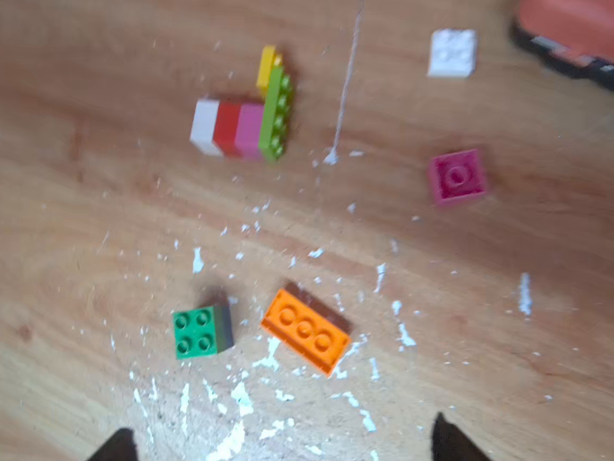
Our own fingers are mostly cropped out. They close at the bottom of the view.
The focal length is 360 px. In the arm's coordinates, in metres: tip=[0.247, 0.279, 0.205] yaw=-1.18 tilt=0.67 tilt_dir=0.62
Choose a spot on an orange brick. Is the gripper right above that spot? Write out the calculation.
Orange brick: at (305, 329)
Spot straight below the gripper: (331, 359)
Gap right in the image ≈ -0.020 m
Gap up in the image ≈ 0.020 m
Image right, in the arm's axes = (cos(yaw), sin(yaw)) = (cos(-1.18), sin(-1.18)) = (0.381, -0.925)
Image up, in the arm's axes = (-sin(yaw), cos(yaw)) = (0.925, 0.381)
Move = gap right · image right + gap up · image up = -0.020 · (0.381, -0.925) + 0.020 · (0.925, 0.381) = (0.011, 0.026) m
Target = tip + move = (0.247, 0.279) + (0.011, 0.026) = (0.258, 0.305) m
Length of the move = √(0.011² + 0.026²) = 0.028 m
Lined up (within 0.02 m)? 0.028 ≥ 0.02, so no
